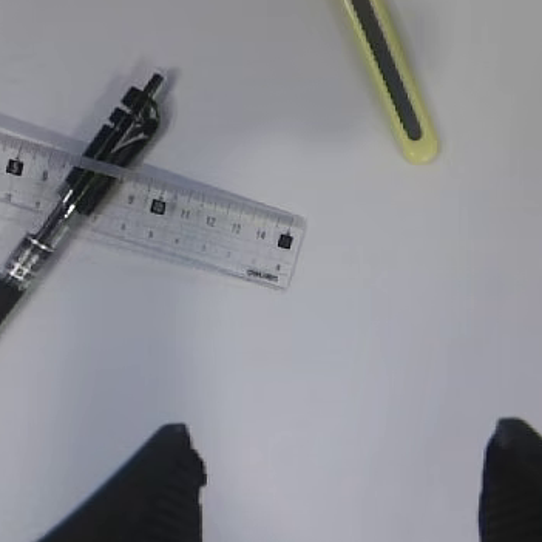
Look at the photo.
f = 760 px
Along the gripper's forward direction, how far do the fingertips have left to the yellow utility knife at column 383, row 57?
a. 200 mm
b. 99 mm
a.
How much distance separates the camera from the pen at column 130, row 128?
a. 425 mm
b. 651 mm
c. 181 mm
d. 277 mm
d.
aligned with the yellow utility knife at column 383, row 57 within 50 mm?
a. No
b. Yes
b.
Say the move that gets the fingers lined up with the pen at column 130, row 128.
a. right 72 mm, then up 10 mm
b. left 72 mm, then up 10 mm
b.
